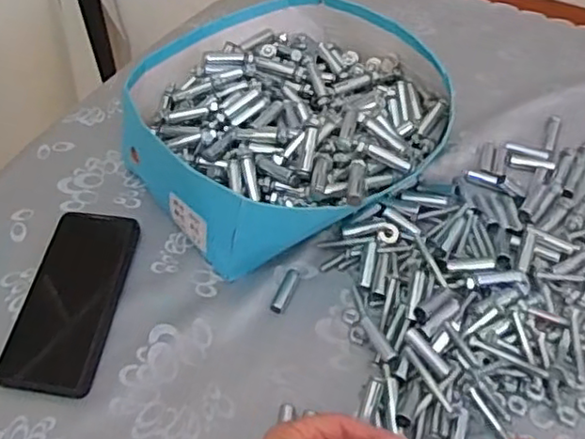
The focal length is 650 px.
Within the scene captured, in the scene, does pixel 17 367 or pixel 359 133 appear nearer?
pixel 17 367

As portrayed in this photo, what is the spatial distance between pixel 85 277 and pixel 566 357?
38.8 cm

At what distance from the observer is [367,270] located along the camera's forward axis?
565 mm

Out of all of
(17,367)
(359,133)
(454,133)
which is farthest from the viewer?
(454,133)

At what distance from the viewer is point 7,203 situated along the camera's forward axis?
0.618m

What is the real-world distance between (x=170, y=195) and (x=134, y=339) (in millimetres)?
124

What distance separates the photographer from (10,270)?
1.877 feet

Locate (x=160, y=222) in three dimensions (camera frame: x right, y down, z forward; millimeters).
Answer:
(-125, 1, 607)

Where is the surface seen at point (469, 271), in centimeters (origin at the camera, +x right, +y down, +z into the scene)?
(14.2, 3.9, 56.5)

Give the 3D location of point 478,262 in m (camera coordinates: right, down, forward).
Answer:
(0.150, 0.032, 0.571)

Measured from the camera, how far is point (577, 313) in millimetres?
556

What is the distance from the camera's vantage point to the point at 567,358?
533 mm

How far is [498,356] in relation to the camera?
20.50 inches

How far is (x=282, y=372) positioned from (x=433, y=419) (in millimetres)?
111

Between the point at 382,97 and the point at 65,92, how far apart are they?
0.970 meters

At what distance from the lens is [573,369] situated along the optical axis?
527mm

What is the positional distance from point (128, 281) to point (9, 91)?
0.914 m

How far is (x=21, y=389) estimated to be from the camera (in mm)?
502

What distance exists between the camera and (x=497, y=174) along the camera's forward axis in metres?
0.633

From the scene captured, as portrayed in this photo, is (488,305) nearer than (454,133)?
Yes

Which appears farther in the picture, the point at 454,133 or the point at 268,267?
the point at 454,133

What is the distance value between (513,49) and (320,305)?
0.434m

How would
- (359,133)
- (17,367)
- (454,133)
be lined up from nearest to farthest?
1. (17,367)
2. (359,133)
3. (454,133)
